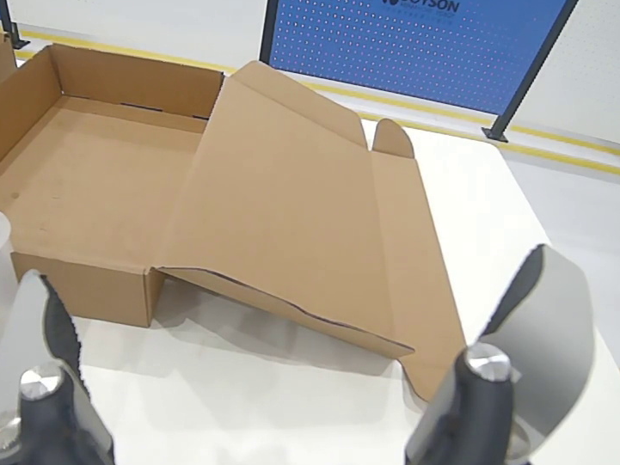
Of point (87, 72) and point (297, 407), point (297, 407) is lower.
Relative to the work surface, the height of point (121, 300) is 2.7 cm.
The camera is 28.3 cm above the work surface.
